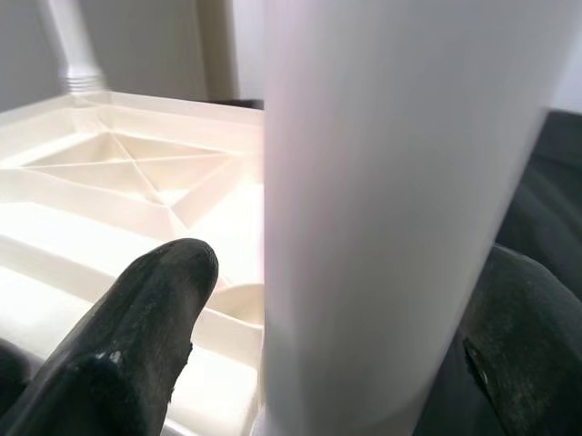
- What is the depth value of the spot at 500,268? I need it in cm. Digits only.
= 7.3
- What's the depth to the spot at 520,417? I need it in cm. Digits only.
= 6.5
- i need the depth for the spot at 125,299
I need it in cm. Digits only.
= 6.6
